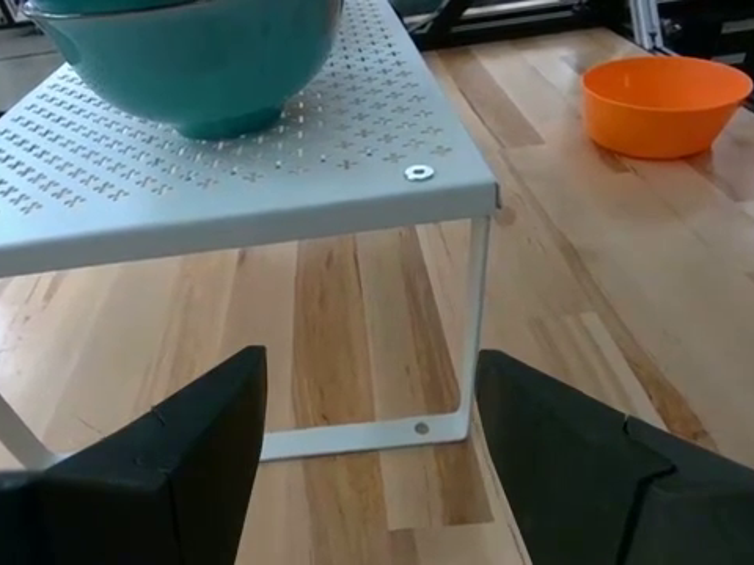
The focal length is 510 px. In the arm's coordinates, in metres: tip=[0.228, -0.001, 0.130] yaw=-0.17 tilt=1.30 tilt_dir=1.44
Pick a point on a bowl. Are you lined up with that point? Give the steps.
Bowl: at (668, 116)
Going straight down, the gripper lands: below the image
Error right in the image ≈ 0.226 m
Error up in the image ≈ 0.298 m
Image right, in the arm's axes = (cos(yaw), sin(yaw)) = (cos(-0.17), sin(-0.17)) = (0.986, -0.169)
Image up, in the arm's axes = (-sin(yaw), cos(yaw)) = (0.169, 0.986)
Move = error right × image right + error up × image up = 0.226 × (0.986, -0.169) + 0.298 × (0.169, 0.986) = (0.273, 0.256) m
Goal = tip + move = (0.228, -0.001) + (0.273, 0.256) = (0.501, 0.255) m
Length of the move = √(0.273² + 0.256²) = 0.374 m
Lined up (within 0.02 m)? 0.374 ≥ 0.02, so no
